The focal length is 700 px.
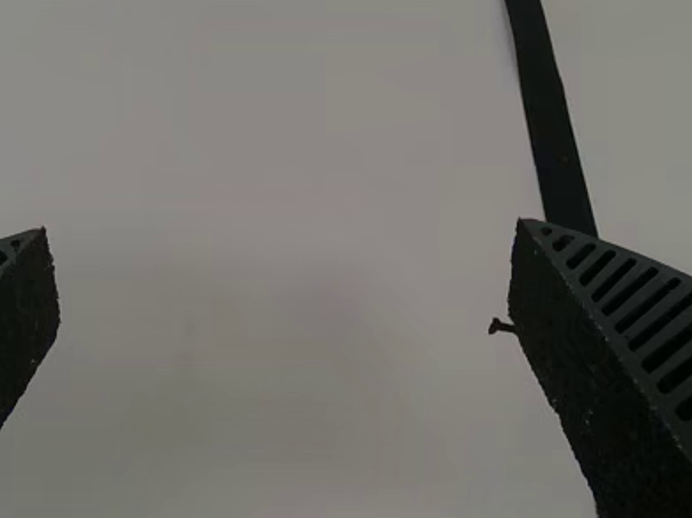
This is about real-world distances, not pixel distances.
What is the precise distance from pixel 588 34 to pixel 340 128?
6.91 inches

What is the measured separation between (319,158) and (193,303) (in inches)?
4.19

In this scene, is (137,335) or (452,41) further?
(452,41)

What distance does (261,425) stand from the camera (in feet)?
0.916

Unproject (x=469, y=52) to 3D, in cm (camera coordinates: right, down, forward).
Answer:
(7.5, -12.6, 42.2)

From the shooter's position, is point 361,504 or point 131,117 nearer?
point 361,504

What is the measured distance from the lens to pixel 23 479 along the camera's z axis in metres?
0.264

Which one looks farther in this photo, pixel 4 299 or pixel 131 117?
pixel 131 117

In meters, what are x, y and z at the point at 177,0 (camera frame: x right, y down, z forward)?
(-0.111, -0.171, 0.453)

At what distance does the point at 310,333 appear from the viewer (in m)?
0.305

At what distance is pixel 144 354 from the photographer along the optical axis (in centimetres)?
29.8

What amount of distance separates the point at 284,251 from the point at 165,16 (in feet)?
0.683

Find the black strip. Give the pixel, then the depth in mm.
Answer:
(538,75), 408 mm

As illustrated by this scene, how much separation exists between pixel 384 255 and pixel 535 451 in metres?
0.110

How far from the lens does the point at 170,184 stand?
355 millimetres

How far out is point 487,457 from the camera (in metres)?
0.273

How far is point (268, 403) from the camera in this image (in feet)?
0.933

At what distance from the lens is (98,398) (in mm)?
285
